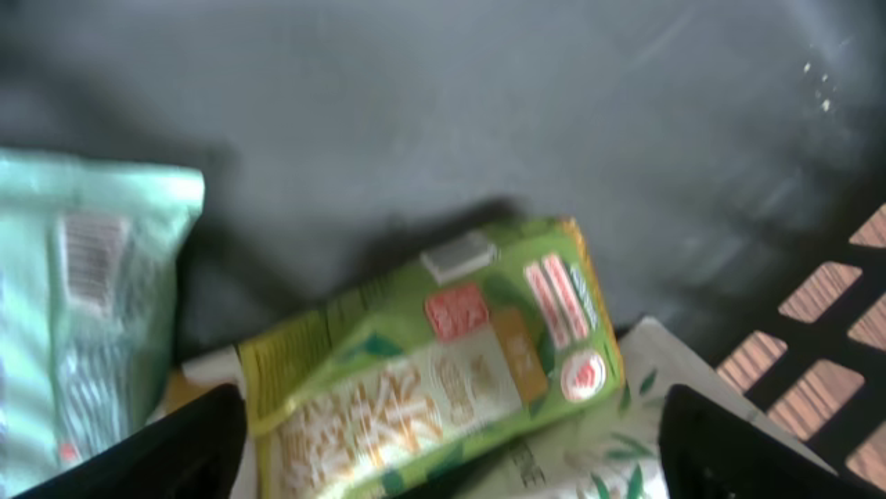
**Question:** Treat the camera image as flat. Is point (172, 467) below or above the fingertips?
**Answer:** Point (172, 467) appears below the fingertips in the camera image.

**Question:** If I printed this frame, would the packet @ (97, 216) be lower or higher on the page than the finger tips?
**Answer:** In the frame, the packet @ (97, 216) appears higher than the finger tips.

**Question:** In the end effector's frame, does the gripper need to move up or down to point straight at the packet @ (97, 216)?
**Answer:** It's up in the gripper's frame.

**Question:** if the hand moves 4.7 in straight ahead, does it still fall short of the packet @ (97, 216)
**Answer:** No.

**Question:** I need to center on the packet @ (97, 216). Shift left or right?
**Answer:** Going by the photo, left.

